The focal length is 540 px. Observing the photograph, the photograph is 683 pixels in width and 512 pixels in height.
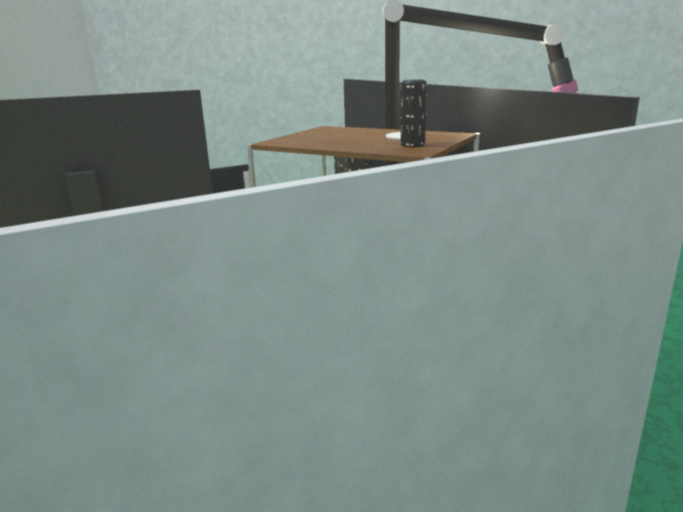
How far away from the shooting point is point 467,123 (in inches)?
61.24

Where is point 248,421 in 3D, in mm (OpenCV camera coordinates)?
(-101, 181, 585)

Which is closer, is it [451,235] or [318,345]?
[318,345]

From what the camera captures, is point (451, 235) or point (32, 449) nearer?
point (32, 449)

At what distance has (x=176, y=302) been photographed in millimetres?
501

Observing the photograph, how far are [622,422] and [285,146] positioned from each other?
892 mm

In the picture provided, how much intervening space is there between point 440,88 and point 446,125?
111 mm

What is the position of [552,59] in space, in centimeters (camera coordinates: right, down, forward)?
(57.5, -53.5, 145.7)

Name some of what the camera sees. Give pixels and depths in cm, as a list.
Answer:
- monitor [100, 154]: 111.7 cm
- can [413, 113]: 110.0 cm

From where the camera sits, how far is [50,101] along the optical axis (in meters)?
1.061

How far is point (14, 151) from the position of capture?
42.29 inches

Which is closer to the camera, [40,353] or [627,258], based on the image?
[40,353]

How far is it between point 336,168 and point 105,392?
1.338 meters

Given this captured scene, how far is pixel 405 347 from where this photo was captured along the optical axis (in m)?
0.673

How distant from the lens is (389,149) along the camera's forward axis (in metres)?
1.114

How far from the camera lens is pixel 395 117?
1473 mm

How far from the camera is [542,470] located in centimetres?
93.7

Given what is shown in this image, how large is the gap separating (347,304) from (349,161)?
3.487 ft
